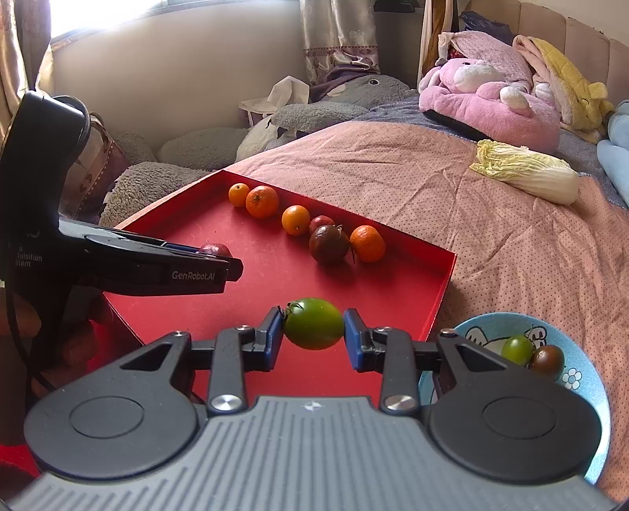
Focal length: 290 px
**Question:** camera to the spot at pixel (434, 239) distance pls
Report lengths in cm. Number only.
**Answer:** 33.5

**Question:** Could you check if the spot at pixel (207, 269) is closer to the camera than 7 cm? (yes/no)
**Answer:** no

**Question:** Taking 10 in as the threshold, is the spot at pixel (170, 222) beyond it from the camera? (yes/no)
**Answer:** yes

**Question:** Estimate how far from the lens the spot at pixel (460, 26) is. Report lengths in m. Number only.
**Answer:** 1.054

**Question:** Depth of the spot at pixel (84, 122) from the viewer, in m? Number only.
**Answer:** 0.086

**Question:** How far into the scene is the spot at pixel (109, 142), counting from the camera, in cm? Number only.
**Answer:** 73.7

